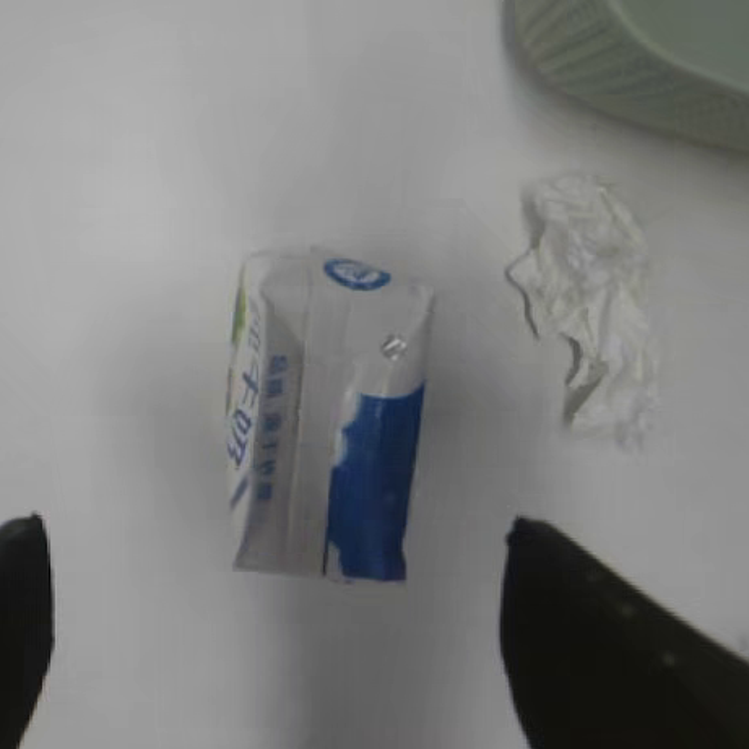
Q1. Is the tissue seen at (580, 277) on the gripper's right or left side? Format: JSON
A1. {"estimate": "right"}

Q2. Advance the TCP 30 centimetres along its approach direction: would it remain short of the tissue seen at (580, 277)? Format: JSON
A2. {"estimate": false}

